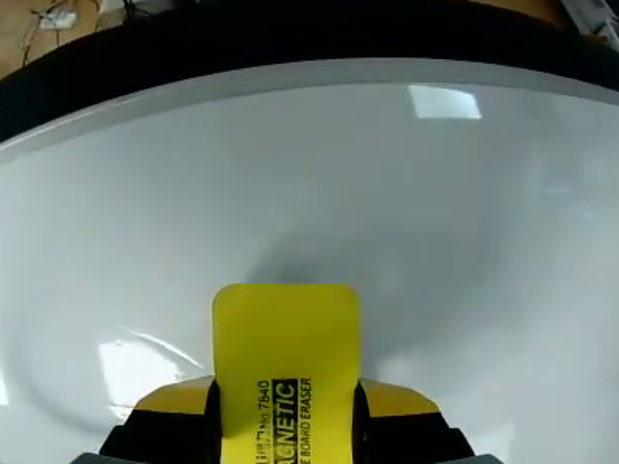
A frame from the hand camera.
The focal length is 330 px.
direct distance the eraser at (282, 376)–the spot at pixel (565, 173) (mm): 209
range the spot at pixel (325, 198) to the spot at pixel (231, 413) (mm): 99
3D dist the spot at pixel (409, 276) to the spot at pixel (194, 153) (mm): 117
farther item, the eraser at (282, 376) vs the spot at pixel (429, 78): spot at pixel (429, 78)
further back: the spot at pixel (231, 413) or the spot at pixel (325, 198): spot at pixel (325, 198)
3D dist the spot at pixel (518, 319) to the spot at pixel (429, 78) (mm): 143
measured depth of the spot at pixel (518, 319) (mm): 152
